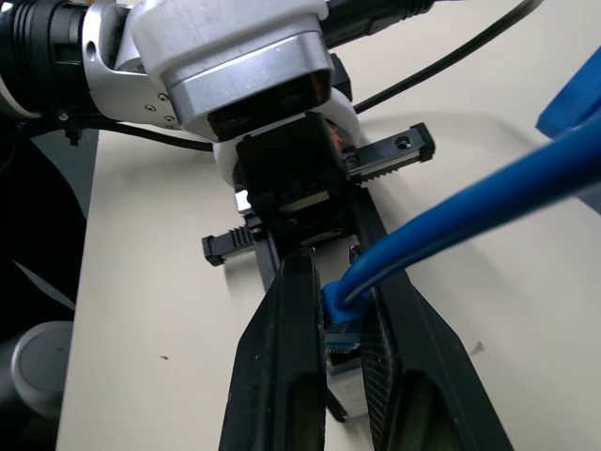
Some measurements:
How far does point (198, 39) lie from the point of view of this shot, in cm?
about 8.1 centimeters
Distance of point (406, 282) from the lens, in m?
about 0.074 meters
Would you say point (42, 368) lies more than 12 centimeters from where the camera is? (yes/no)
yes
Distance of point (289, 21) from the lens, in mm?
about 81 millimeters
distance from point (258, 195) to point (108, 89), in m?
about 0.118 meters
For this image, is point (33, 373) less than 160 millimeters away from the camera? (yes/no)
no
